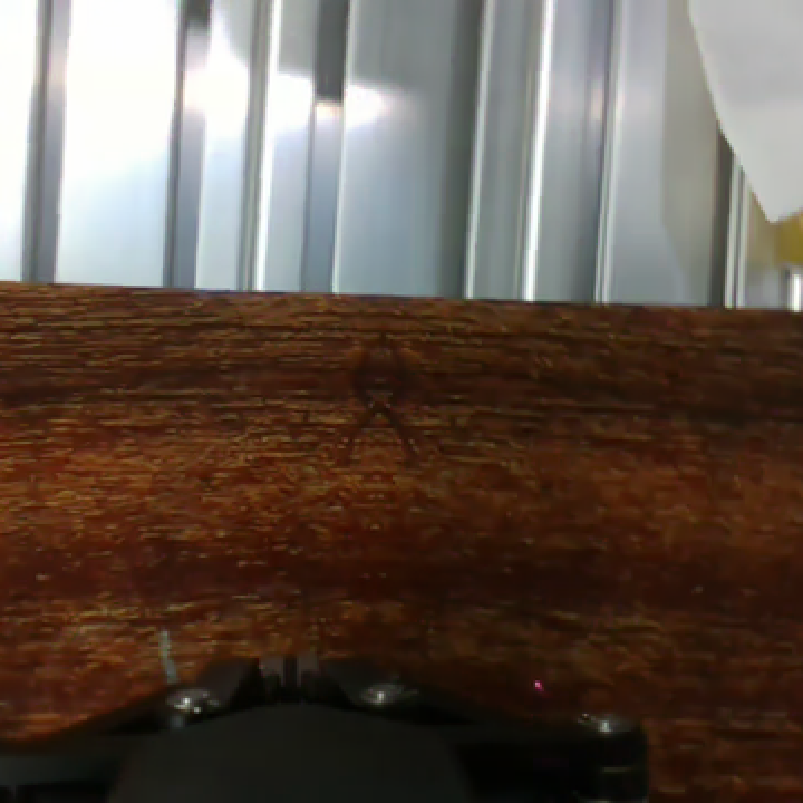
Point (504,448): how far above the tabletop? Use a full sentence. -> Point (504,448) is 0.0 cm above the tabletop.
